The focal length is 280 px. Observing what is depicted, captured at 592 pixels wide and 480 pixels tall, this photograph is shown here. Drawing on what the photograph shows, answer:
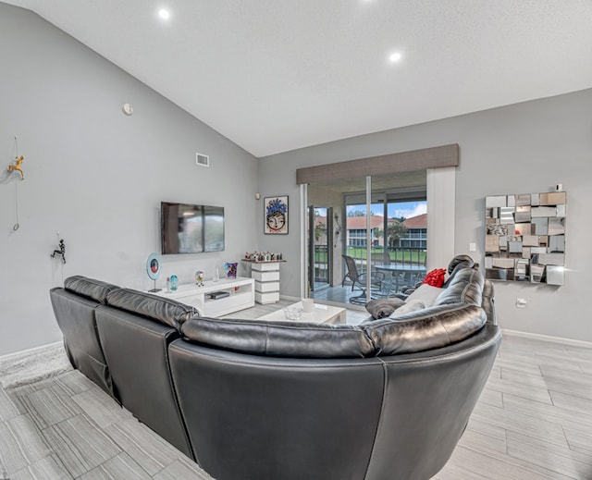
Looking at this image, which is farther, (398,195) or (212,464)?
(398,195)

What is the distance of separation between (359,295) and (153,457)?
3.73m

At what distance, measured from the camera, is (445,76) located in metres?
3.06

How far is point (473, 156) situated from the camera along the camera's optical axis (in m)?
3.64

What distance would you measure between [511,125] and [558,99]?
46 centimetres

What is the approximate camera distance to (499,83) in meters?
3.10

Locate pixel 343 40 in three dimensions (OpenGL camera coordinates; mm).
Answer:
(475, 1992, -2764)

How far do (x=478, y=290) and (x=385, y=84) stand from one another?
8.94 feet

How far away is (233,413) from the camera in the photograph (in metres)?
1.06

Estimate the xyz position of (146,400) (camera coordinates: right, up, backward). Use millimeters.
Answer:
(-823, -882, -1527)

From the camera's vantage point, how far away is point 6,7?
2822 mm

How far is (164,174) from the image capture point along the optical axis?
4172mm

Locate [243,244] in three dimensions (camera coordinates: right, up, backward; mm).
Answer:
(-1034, -92, -5484)

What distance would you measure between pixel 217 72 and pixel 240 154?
1.99 meters

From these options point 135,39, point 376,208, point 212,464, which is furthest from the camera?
point 376,208

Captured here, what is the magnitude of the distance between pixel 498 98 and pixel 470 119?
359mm

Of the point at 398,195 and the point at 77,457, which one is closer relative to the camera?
the point at 77,457

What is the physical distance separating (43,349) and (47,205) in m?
1.57

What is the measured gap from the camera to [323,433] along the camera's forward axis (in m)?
0.98

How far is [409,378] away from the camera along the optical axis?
94 centimetres

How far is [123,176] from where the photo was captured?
3.72m

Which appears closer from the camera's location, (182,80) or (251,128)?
(182,80)

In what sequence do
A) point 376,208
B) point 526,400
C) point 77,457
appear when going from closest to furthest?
point 77,457
point 526,400
point 376,208
